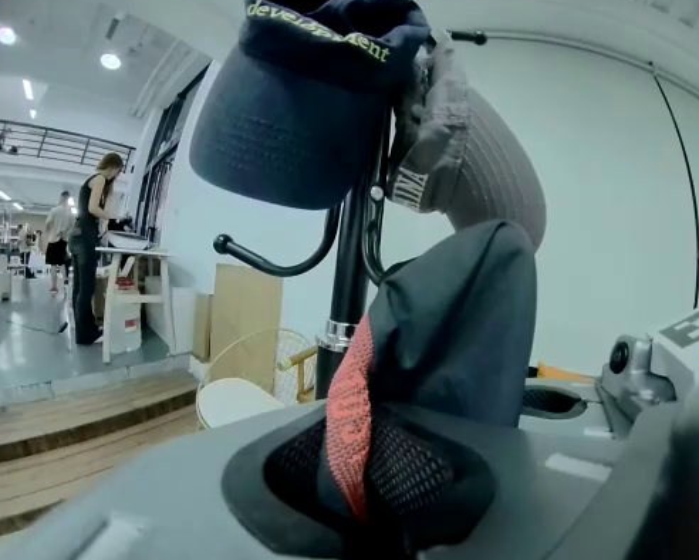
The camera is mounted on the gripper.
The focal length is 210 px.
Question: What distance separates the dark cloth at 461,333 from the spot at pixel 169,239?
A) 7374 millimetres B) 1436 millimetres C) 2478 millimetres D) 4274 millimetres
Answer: C

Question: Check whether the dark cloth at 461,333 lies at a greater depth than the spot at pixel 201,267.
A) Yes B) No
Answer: B

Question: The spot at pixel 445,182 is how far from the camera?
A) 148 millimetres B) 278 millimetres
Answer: A

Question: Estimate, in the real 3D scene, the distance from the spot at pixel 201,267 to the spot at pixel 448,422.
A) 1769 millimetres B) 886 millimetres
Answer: A

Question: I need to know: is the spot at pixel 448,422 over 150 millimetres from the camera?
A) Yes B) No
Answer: B

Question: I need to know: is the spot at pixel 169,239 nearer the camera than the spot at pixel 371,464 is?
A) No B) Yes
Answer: A

